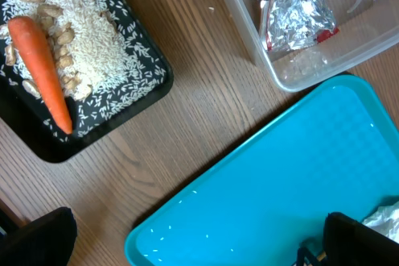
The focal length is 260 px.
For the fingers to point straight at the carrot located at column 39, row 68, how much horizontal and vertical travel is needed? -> The gripper is lined up with the carrot located at column 39, row 68 once it moves 7 inches to the left and 0 inches up.
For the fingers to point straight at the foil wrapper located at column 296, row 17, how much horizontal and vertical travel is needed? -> The gripper is lined up with the foil wrapper located at column 296, row 17 once it moves 4 inches to the right and 2 inches up.
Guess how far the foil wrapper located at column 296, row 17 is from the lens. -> Measured from the camera, the foil wrapper located at column 296, row 17 is 11 inches away.
